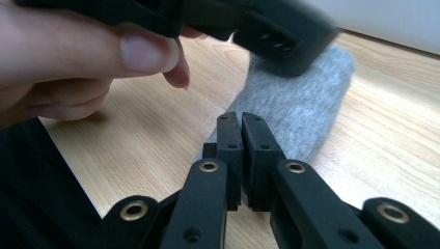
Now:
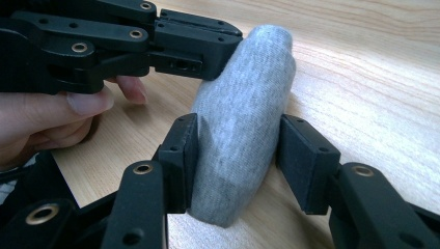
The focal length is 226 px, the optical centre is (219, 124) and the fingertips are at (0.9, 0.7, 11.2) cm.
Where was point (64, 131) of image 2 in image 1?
[75, 96]
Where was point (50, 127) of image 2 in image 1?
[79, 76]
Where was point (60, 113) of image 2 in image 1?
[104, 59]
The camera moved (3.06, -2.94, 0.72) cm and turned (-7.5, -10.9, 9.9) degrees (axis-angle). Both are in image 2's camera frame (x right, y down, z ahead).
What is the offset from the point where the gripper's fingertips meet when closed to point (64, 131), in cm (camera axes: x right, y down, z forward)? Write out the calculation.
Match in image 1: (75, 96)
Lens distortion: small
With the camera's turn undone = (75, 96) rotated by (7.5, 10.9, -9.9) degrees = (123, 90)
Parallax in x = 123 - 64 = 59 px
Pixels from centre = 123 - 219 = -96 px
Depth = (focal length * move right - pixels from centre * move ahead) / parallax = (226 * 3.06 - (-96) * 0.72) / 59 = (691.56 - (-69.12)) / 59 = 760.68 / 59 = 12.9 cm
Right of the camera = (x - centre x) * depth / focal length = (64 - 219) * 12.9 / 226 = -8.8 cm
Down from the camera = (y - centre y) * depth / focal length = (131 - 124) * 12.9 / 226 = 0.4 cm
Offset = (right, down, depth) - fingertips = (-8.8, 0.4, 12.9) - (0.9, 0.7, 11.2) = (-9.7, -0.3, 1.7) cm
If I closed now, would that point be between the fingertips? no
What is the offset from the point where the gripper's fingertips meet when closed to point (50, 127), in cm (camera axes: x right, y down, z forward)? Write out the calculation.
Match in image 1: (79, 76)
Lens distortion: small
With the camera's turn undone = (79, 76) rotated by (7.5, 10.9, -9.9) degrees = (122, 70)
Parallax in x = 122 - 50 = 72 px
Pixels from centre = 122 - 219 = -97 px
Depth = (focal length * move right - pixels from centre * move ahead) / parallax = (226 * 3.06 - (-97) * 0.72) / 72 = (691.56 - (-69.84)) / 72 = 761.4 / 72 = 10.6 cm
Right of the camera = (x - centre x) * depth / focal length = (50 - 219) * 10.6 / 226 = -7.9 cm
Down from the camera = (y - centre y) * depth / focal length = (127 - 124) * 10.6 / 226 = 0.1 cm
Offset = (right, down, depth) - fingertips = (-7.9, 0.1, 10.6) - (0.9, 0.7, 11.2) = (-8.8, -0.6, -0.6) cm
If I closed now, would that point be between the fingertips? no
